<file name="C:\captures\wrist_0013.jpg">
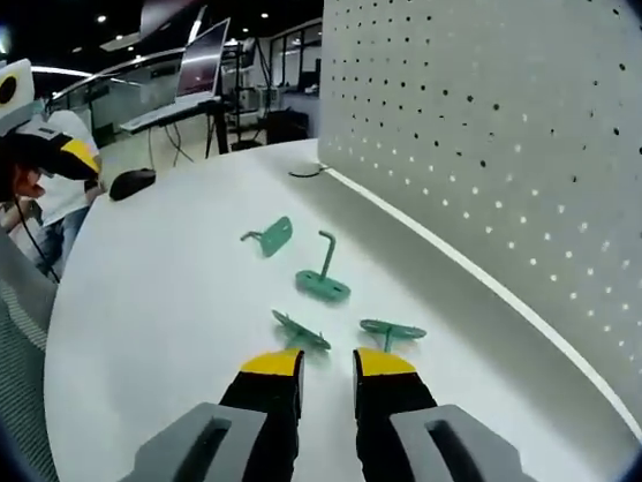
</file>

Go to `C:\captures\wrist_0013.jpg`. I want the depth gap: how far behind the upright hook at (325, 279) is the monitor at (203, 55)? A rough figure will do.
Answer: About 32 centimetres.
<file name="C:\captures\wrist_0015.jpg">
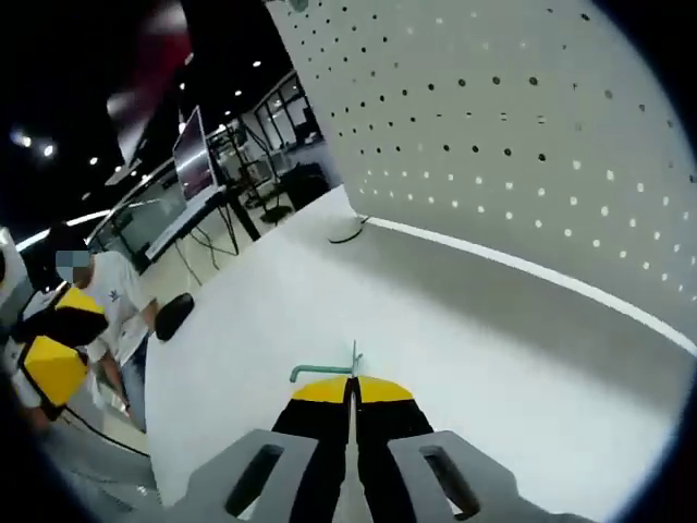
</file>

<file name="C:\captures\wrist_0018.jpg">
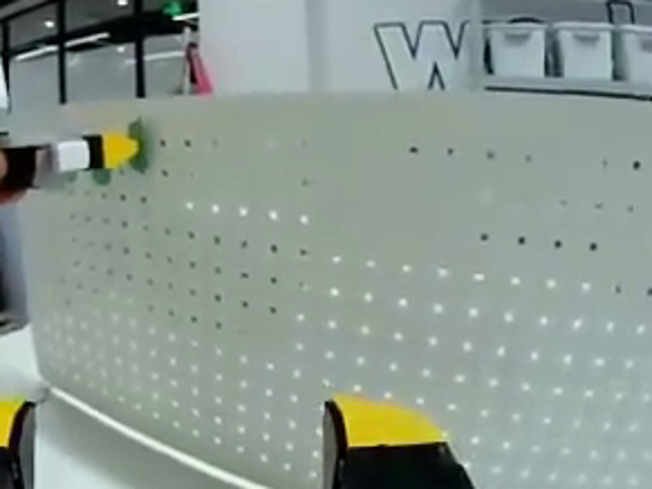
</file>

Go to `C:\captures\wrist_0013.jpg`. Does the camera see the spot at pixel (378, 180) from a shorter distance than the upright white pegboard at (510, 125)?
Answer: No.
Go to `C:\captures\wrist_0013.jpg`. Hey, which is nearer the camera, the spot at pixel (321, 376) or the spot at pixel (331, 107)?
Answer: The spot at pixel (321, 376).
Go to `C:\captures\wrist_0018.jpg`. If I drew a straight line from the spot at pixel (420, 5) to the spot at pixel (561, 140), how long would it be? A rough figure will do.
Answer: About 259 centimetres.
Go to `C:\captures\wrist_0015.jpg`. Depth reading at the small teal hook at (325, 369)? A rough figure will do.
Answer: About 16 centimetres.
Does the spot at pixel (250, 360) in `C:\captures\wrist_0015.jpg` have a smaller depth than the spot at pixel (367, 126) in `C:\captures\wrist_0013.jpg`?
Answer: Yes.
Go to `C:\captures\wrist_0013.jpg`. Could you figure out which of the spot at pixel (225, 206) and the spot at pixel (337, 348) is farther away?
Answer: The spot at pixel (225, 206).
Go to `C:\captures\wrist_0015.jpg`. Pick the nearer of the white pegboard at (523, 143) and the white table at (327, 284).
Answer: The white pegboard.
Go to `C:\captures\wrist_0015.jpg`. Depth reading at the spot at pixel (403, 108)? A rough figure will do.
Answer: About 15 centimetres.
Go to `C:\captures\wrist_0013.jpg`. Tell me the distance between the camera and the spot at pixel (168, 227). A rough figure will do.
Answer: About 25 centimetres.
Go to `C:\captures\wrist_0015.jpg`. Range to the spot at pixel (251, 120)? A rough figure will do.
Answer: About 477 centimetres.
